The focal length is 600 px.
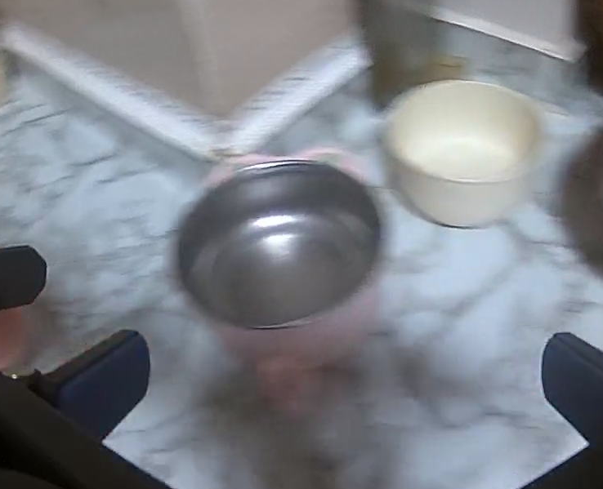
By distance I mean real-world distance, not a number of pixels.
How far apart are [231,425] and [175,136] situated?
0.222 meters

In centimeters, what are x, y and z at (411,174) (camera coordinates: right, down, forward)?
(7.3, -4.6, 39.8)

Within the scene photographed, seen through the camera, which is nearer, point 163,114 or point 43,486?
point 43,486

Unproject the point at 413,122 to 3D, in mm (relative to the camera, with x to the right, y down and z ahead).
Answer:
(85, -92, 449)

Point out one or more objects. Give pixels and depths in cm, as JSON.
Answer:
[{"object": "cream bowl", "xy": [464, 150], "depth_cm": 47.3}, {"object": "marble counter", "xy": [484, 375], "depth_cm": 34.7}]

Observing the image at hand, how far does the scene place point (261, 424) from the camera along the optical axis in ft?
1.146

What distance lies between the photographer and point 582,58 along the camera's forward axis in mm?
482

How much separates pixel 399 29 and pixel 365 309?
274mm

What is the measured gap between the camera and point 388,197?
456mm

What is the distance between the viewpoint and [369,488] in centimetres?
31.2

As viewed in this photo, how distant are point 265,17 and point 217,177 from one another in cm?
12.0

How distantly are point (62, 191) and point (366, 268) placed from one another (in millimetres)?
315

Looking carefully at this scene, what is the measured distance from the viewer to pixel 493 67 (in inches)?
20.25

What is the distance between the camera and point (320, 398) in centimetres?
35.5

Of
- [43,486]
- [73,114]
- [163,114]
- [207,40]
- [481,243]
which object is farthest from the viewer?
[73,114]

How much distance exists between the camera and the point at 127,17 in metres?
0.423

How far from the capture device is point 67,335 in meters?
0.414

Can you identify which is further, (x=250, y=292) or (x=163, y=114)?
(x=163, y=114)
